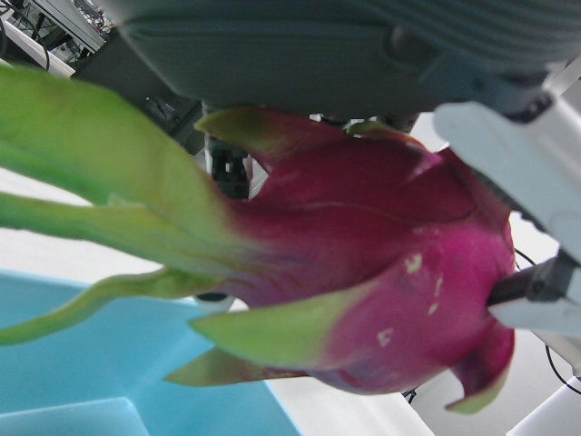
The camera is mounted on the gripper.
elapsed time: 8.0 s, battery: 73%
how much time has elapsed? 8.0 s
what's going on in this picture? a gripper is holding a pink and green dragon fruit up close to the camera, with a light blue container and a white surface below.
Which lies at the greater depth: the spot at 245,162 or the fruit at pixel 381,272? The spot at 245,162
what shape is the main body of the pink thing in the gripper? it's a rounded oval, with pointy leaf-like scales sticking out.
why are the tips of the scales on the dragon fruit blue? they're not blue, the tips are green.
